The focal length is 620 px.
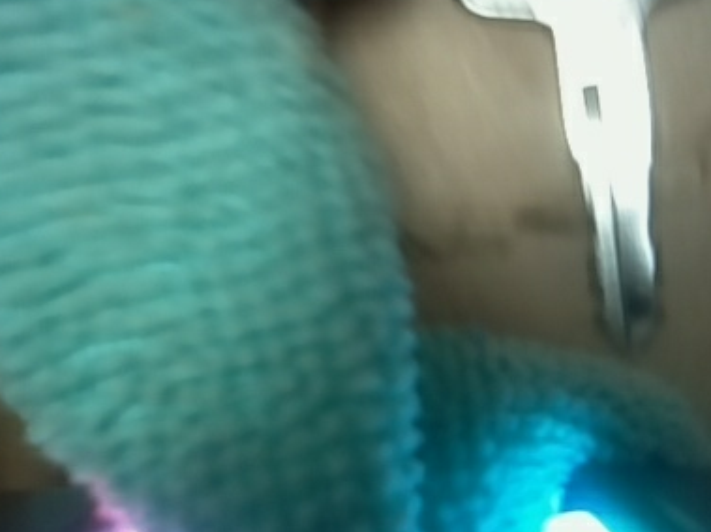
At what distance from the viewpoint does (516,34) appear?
6.9 cm

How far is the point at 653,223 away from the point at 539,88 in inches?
0.77

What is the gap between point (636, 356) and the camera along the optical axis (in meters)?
0.07

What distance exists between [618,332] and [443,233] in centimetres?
2.3

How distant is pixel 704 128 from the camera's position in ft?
0.22

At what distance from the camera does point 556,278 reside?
7.1cm

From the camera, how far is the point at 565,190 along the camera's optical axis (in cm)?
7.0

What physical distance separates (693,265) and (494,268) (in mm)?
22

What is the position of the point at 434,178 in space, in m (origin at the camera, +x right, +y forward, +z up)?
(0.009, 0.072, 0.010)

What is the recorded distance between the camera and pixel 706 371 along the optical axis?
6.9 centimetres

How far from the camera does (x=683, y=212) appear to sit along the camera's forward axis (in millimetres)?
68

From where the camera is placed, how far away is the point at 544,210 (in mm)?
70

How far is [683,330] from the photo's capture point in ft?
0.23

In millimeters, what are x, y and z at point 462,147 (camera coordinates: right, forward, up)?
(12, 71, 13)

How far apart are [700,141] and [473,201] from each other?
0.082 ft

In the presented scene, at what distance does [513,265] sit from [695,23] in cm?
3.2

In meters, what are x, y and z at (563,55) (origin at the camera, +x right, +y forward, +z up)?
(0.023, 0.069, 0.023)
